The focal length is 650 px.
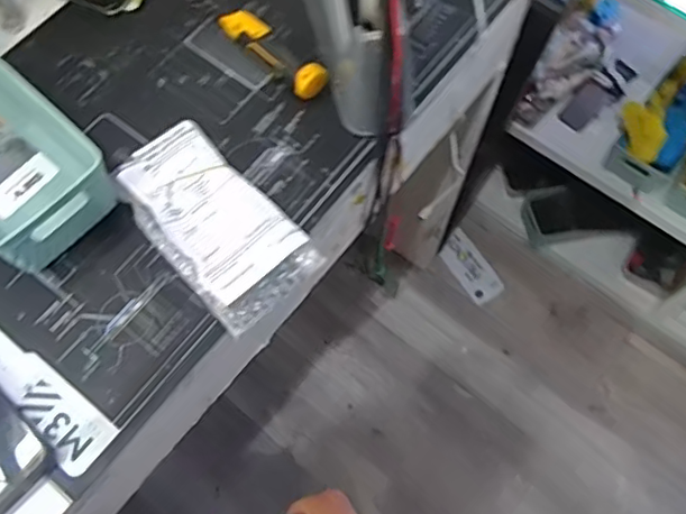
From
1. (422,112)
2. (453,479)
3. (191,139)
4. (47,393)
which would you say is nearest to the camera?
(47,393)

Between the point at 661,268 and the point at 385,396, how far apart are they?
0.577m

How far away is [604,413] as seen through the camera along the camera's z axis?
1.251m

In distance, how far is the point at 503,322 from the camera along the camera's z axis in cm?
128.8

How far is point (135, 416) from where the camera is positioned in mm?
468

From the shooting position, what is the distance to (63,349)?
1.600 feet

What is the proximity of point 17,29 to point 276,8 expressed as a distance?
0.797ft

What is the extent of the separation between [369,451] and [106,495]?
767mm

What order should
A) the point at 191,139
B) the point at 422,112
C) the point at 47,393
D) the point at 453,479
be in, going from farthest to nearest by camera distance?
the point at 453,479 > the point at 422,112 > the point at 191,139 > the point at 47,393

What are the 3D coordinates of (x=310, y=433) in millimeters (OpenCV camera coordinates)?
(-61, 328, 1217)

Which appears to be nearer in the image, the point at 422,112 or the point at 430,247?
the point at 422,112

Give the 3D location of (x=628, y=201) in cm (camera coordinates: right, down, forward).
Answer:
(45.9, -9.0, 106.1)

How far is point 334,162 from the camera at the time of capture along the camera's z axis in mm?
549

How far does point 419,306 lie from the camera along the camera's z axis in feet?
4.210

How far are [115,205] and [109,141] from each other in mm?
69

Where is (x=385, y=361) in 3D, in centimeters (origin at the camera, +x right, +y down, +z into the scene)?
(8.0, 19.8, 123.7)

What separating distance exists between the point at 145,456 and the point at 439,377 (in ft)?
2.536

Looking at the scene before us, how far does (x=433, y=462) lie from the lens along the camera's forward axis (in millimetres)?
1182

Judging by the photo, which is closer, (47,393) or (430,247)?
(47,393)

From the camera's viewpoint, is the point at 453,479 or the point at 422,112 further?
the point at 453,479

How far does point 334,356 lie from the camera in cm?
124.6

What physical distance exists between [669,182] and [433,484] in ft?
2.114

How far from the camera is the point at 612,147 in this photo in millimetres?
1064
